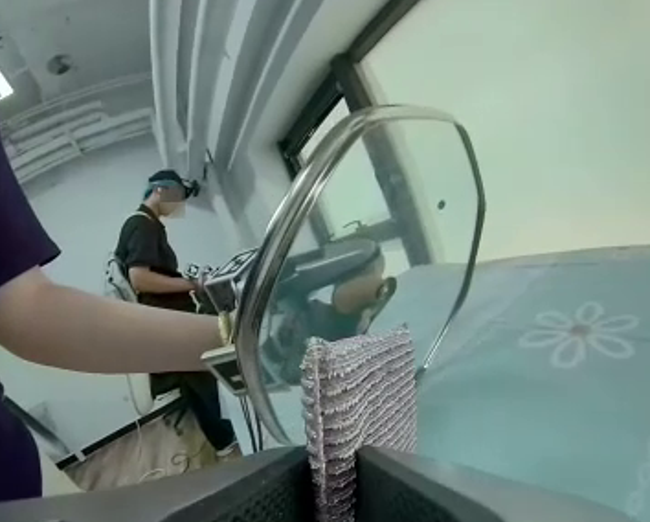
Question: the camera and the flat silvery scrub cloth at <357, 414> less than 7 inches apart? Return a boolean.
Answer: true

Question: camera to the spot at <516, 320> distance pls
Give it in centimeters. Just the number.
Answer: 36.0

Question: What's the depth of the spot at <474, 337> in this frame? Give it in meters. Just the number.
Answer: 0.367

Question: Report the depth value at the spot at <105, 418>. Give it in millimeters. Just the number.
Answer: 2002

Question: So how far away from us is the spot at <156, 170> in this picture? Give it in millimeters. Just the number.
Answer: 2637

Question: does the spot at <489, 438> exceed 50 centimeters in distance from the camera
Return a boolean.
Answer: false

